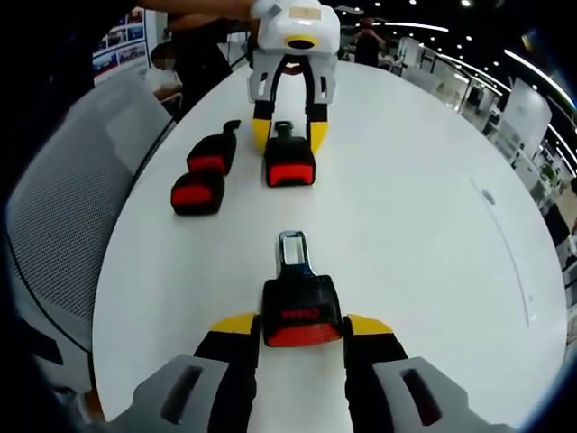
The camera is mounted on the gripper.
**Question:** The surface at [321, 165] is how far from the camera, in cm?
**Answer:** around 22.5cm

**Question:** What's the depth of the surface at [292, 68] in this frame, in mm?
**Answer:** around 185mm

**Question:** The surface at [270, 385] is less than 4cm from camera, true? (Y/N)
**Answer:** N

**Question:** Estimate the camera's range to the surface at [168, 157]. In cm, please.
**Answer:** around 24.0cm

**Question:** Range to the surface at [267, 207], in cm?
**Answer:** around 18.4cm

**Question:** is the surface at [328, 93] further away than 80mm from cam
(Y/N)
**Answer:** Y

